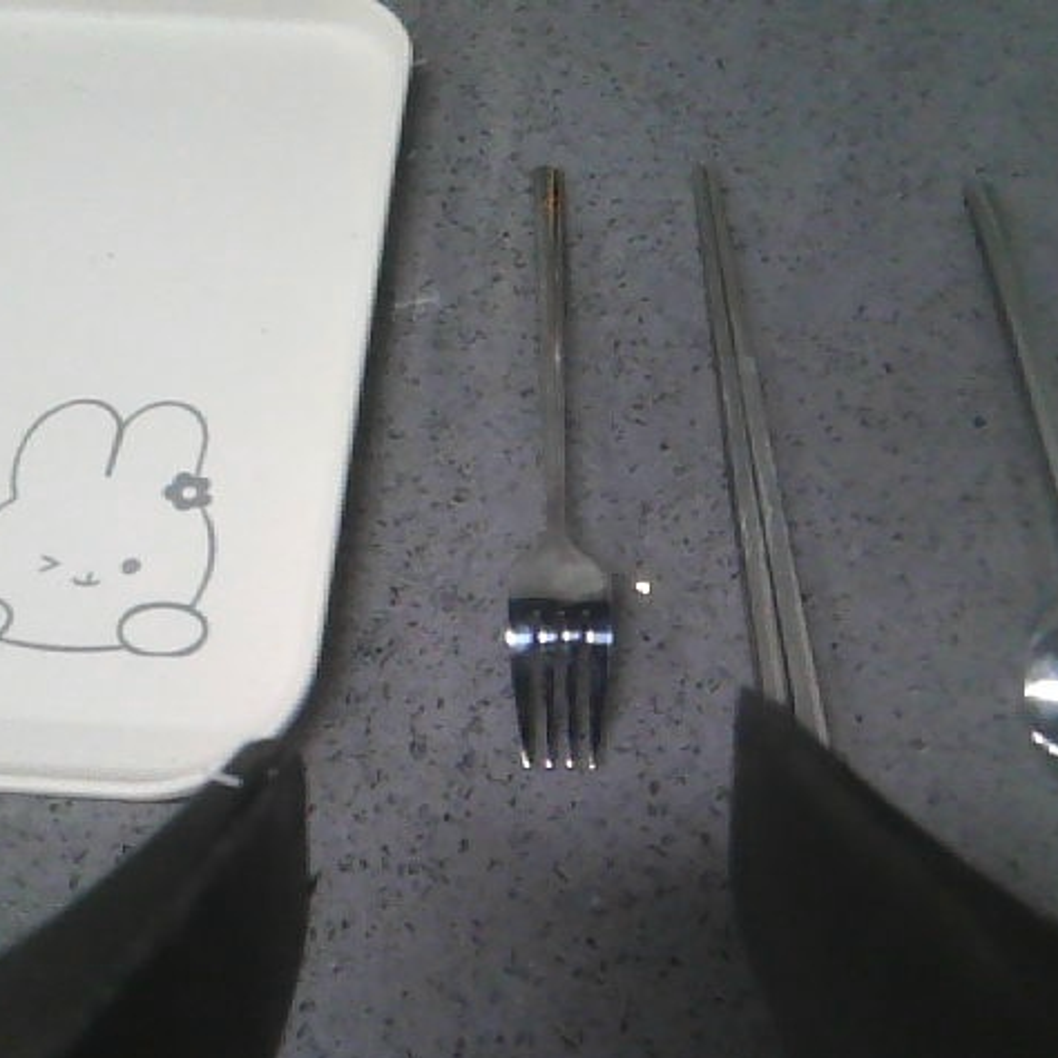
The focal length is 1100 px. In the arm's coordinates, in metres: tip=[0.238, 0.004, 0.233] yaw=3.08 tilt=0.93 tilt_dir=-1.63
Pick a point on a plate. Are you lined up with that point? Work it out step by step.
Plate: at (92, 224)
Spot straight below the gripper: (534, 1004)
Error right in the picture ≈ -0.125 m
Error up in the picture ≈ 0.211 m
Picture right, in the arm's axes = (cos(yaw), sin(yaw)) = (cos(3.08), sin(3.08)) = (-0.998, 0.062)
Picture up, in the arm's axes = (-sin(yaw), cos(yaw)) = (-0.062, -0.998)
Move = error right * picture right + error up * picture up = -0.125 * (-0.998, 0.062) + 0.211 * (-0.062, -0.998) = (0.112, -0.218) m
Target = tip + move = (0.238, 0.004) + (0.112, -0.218) = (0.350, -0.214) m
Distance to move = sqrt(0.112^2 + (-0.218)^2) = 0.245 m
Lined up (within 0.02 m)? 0.245 >= 0.02, so no
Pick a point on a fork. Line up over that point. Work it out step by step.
Fork: at (559, 608)
Spot straight below the gripper: (534, 1004)
Error right in the picture ≈ 0.008 m
Error up in the picture ≈ 0.083 m
Picture right, in the arm's axes = (cos(yaw), sin(yaw)) = (cos(3.08), sin(3.08)) = (-0.998, 0.062)
Picture up, in the arm's axes = (-sin(yaw), cos(yaw)) = (-0.062, -0.998)
Move = error right * picture right + error up * picture up = 0.008 * (-0.998, 0.062) + 0.083 * (-0.062, -0.998) = (-0.013, -0.082) m
Target = tip + move = (0.238, 0.004) + (-0.013, -0.082) = (0.225, -0.078) m
Distance to move = sqrt((-0.013)^2 + (-0.082)^2) = 0.083 m
Lined up before moving (within 0.02 m)? 0.083 >= 0.02, so no
